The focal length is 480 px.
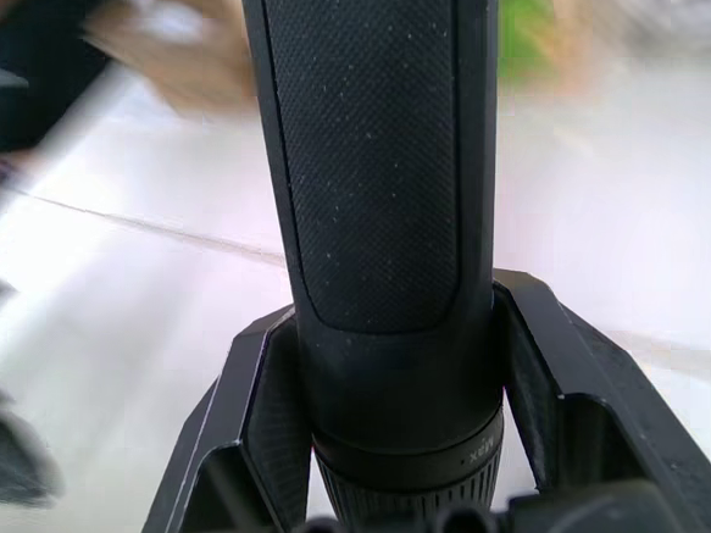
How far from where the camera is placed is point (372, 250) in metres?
0.064

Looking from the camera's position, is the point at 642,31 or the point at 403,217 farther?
the point at 642,31

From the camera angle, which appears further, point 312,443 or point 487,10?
point 312,443

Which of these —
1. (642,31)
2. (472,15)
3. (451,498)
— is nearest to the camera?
(472,15)

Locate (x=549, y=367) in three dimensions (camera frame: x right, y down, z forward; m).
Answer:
(0.024, 0.013, 0.060)

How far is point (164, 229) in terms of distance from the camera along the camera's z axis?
1.322 feet

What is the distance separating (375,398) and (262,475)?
0.020 metres

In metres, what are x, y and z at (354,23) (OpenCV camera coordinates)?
(0.000, -0.028, 0.056)

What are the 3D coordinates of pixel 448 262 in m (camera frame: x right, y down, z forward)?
(0.012, 0.000, 0.064)

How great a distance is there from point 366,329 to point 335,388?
12mm

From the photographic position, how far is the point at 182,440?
6.3 centimetres

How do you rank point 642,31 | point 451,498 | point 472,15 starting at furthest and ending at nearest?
1. point 642,31
2. point 451,498
3. point 472,15

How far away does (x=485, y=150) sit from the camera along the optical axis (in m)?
0.062

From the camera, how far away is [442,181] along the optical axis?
6.1 centimetres

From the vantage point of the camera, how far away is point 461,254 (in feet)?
0.212

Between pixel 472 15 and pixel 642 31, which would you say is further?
pixel 642 31

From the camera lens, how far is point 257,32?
61 millimetres

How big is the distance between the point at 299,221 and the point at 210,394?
0.028 metres

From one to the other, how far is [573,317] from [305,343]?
4.1 cm

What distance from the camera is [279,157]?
0.065m

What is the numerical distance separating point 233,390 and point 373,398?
0.021 meters

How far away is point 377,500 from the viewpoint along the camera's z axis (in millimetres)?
80

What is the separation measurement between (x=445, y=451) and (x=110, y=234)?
419mm
